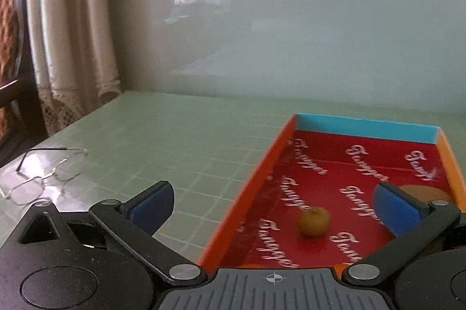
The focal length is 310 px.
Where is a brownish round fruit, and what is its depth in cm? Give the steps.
Position in the image: (314, 220)
Edge pixels: (297, 221), (329, 221)
Span in the image = 329 - 297 = 32 px
Physical span: about 2.6 cm
Depth = focal length * physical span / span in the image = 310 * 2.6 / 32 = 25.2 cm
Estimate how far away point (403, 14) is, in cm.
44.3
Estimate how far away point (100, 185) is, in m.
0.301
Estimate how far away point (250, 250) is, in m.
0.223
